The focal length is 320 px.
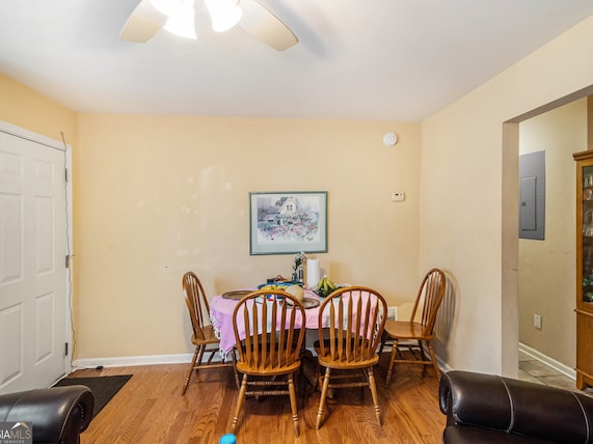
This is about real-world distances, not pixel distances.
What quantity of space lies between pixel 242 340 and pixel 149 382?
115 cm

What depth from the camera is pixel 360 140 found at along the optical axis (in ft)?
10.7

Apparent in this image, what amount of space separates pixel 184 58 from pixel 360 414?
260 cm

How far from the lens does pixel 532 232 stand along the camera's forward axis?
122 inches

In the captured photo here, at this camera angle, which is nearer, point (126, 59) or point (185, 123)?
point (126, 59)

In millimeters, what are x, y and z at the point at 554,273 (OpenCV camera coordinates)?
(2301, 459, 2876)

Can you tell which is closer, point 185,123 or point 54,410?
point 54,410

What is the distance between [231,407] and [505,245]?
88.7 inches

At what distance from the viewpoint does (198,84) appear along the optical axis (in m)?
2.35

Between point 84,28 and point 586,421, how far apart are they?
9.49 feet

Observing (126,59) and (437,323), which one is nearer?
(126,59)

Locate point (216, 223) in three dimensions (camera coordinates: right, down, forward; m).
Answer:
(-0.77, 0.01, 3.12)

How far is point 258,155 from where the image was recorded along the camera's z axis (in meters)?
3.16

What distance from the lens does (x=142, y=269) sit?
305 centimetres

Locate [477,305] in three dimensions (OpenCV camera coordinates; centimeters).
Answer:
(138, 64, 247)

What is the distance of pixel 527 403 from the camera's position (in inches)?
52.8

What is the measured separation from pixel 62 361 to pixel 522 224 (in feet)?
14.7

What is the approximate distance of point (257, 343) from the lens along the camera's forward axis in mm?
2036

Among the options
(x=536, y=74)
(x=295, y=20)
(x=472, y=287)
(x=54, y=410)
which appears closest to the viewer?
(x=54, y=410)

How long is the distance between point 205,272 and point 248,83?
1.76 meters

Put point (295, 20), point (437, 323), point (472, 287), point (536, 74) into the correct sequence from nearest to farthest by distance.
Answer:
point (295, 20), point (536, 74), point (472, 287), point (437, 323)

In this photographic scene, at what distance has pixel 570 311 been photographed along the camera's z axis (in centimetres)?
273

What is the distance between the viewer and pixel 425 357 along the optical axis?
294 cm
